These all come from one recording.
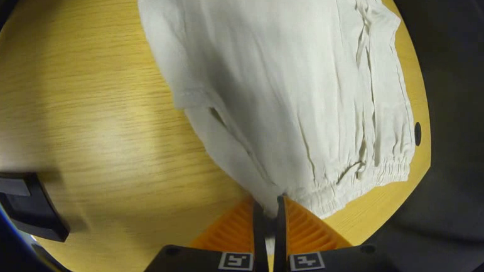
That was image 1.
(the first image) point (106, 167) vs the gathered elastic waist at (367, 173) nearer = point (106, 167)
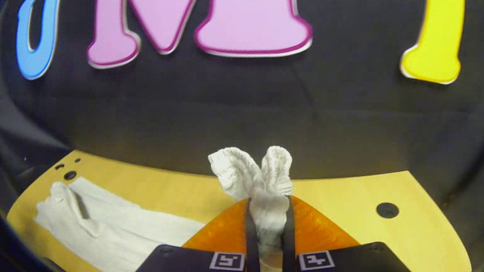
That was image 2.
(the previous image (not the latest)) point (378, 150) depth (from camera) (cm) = 18.5
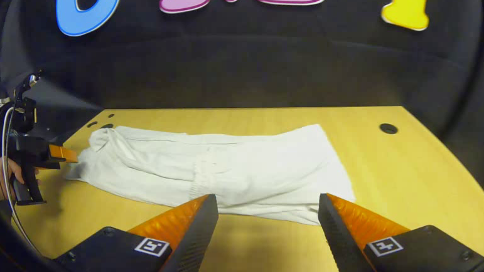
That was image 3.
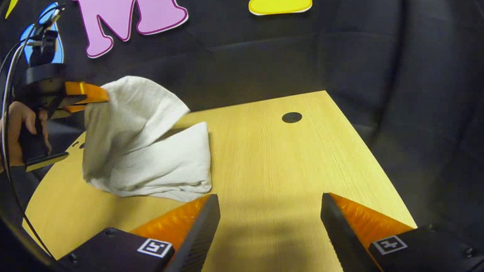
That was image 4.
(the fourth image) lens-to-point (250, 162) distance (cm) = 43.5
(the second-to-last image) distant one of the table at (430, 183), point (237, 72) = point (237, 72)
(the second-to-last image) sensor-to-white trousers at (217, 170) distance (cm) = 35.4
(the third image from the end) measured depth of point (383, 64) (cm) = 23.6
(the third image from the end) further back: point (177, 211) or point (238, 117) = point (177, 211)
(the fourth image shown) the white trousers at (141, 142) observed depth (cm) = 49.5
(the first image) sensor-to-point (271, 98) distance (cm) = 13.4
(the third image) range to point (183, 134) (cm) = 49.9
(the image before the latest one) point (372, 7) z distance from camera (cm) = 29.6
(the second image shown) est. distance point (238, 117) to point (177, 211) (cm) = 27.6
